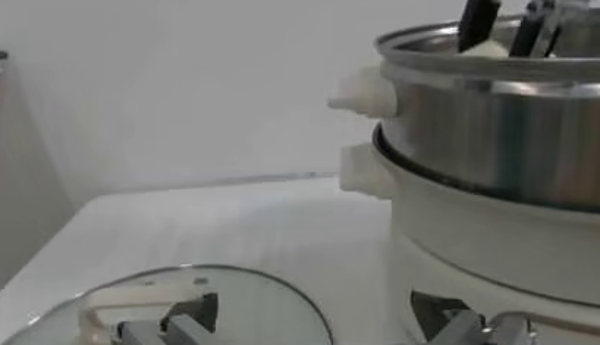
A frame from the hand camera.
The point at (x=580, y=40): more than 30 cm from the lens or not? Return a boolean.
True

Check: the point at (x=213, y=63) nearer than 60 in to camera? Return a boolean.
True

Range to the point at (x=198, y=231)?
57.8 cm.

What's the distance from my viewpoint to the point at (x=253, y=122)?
69.2 cm.

